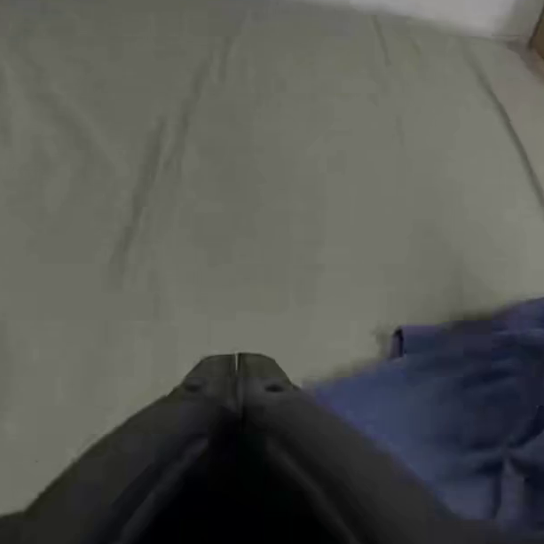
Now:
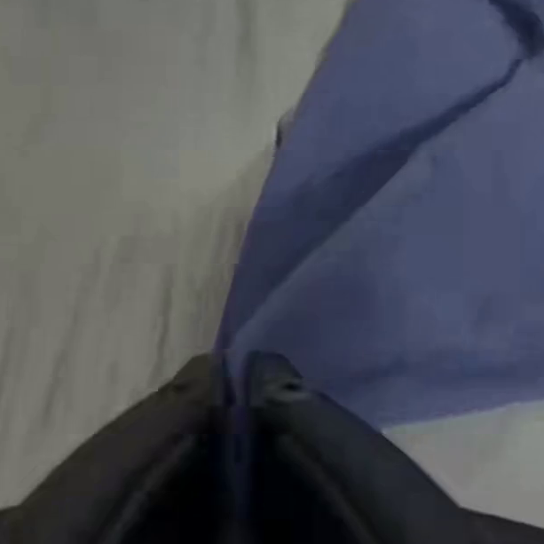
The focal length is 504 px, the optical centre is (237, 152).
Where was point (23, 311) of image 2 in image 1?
out of view
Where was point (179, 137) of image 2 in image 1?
[73, 288]
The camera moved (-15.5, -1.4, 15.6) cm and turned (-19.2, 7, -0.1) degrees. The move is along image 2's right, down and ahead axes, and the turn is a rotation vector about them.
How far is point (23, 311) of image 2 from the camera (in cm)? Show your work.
Match in image 1: out of view, so can't triangulate
Depth ≈ 16.7 cm
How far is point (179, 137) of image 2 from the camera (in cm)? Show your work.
Match in image 1: (73, 288)
Lens distortion: too large to triangulate
Depth ≈ 22.7 cm
